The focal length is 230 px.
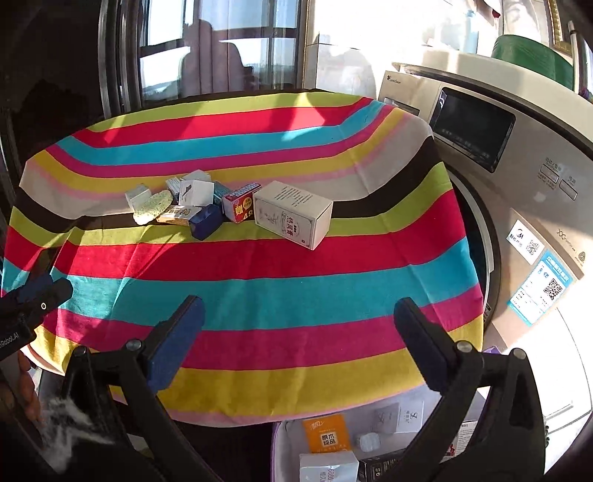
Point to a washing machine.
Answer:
(519, 193)

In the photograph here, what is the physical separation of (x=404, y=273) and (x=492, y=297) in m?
0.186

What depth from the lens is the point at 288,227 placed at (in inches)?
11.47

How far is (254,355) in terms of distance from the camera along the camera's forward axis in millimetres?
184

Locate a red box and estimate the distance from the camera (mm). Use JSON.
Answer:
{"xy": [239, 206], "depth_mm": 312}

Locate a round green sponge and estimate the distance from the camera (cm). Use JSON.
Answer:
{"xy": [153, 206], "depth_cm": 30.1}

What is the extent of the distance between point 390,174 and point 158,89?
804 mm

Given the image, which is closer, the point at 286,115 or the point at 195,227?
the point at 195,227

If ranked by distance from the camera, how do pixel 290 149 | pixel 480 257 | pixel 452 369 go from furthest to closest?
pixel 290 149, pixel 480 257, pixel 452 369

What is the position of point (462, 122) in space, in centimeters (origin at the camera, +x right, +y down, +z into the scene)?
(27.0, -17.9, 28.1)

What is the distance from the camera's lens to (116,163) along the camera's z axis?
41.9 centimetres

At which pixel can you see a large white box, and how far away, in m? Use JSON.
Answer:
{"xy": [293, 214], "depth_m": 0.275}

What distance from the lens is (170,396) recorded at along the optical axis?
0.137m

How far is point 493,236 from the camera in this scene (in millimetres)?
252

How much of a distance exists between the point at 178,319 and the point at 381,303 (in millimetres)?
212

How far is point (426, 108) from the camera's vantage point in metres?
0.348

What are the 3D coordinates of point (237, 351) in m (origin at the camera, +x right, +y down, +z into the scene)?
(-0.060, 0.113, 0.184)

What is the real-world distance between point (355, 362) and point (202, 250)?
0.228m

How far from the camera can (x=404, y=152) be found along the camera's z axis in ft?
1.105

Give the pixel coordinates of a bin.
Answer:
(282, 438)

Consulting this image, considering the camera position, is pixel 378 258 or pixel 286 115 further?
pixel 286 115

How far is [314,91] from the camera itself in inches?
19.92

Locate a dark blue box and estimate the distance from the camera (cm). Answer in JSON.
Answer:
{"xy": [206, 221], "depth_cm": 29.1}
